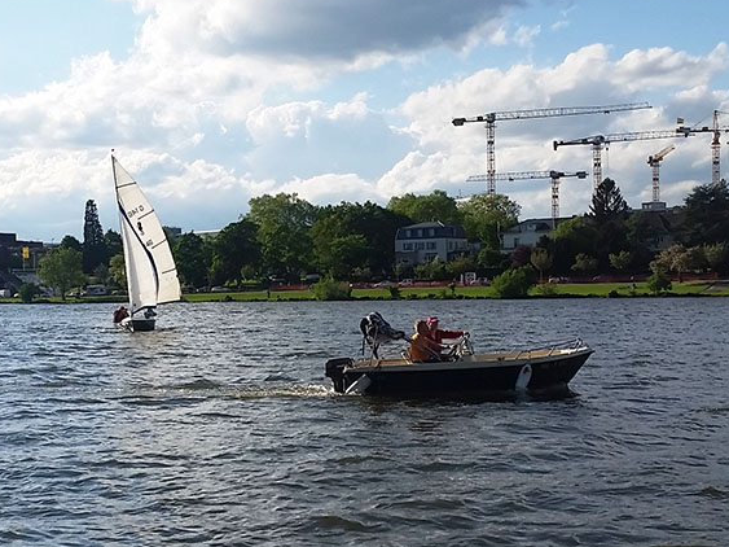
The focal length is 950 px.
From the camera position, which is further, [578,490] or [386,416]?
[386,416]

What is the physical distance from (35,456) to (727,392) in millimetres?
21077

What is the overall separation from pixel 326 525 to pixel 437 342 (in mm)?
13770

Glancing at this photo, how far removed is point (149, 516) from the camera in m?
16.6

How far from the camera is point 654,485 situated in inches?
704

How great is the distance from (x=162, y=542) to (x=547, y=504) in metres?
6.66

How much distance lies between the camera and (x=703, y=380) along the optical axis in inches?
1326

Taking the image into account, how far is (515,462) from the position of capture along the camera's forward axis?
2026cm

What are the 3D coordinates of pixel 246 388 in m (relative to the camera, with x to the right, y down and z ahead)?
(-4.25, 4.14, 34.18)

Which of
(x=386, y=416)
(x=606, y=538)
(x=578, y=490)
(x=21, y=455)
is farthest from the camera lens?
(x=386, y=416)

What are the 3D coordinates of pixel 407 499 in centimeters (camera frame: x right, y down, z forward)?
(79, 416, 1742)

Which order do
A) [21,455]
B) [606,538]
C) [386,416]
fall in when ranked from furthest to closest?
1. [386,416]
2. [21,455]
3. [606,538]

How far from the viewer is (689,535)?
48.3 feet

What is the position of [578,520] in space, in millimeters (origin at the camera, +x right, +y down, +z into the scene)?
(3539, 4087, 15697)

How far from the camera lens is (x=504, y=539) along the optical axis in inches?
584

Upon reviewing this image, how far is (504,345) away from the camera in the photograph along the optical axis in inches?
1915

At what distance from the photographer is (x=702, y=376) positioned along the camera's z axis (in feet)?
114

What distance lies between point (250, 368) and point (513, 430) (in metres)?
19.7

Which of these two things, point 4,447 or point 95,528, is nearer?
point 95,528

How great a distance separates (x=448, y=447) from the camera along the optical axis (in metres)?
22.0

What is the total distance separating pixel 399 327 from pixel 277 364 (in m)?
23.7

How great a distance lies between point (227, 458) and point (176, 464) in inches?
45.9
